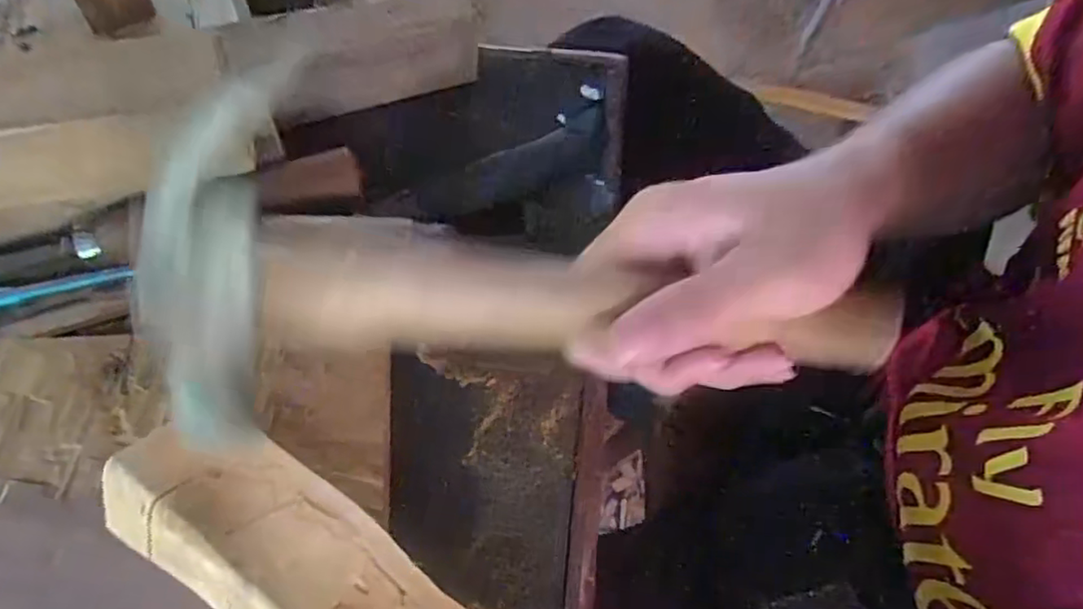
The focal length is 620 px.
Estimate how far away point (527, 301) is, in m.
0.211
